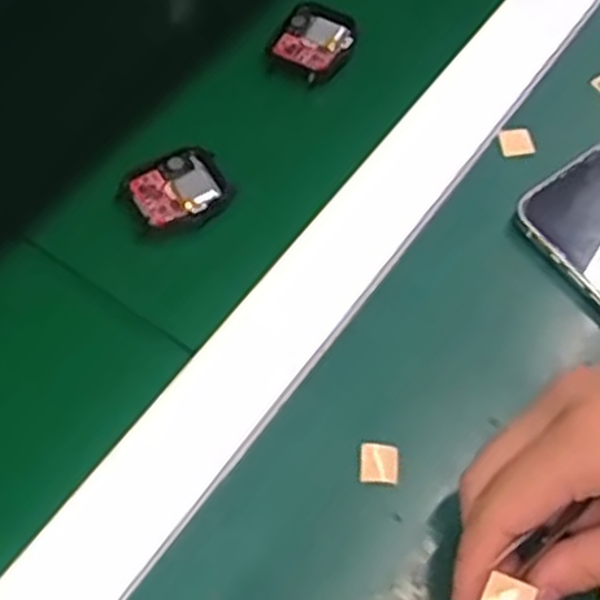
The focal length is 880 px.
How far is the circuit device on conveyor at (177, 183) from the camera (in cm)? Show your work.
Endpoints: (138, 215), (218, 169)
Physical size ≈ 4.3 cm
Apparent size = √((218 − 138)² + (215 − 169)²) = 92 px
Depth = focal length × physical size / apparent size = 880 × 4.3 / 92 = 41.1 cm
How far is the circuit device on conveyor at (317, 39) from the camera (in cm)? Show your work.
Endpoints: (351, 17), (308, 84)
Physical size ≈ 4.1 cm
Apparent size = √((351 − 308)² + (84 − 17)²) = 80 px
Depth = focal length × physical size / apparent size = 880 × 4.1 / 80 = 45.1 cm
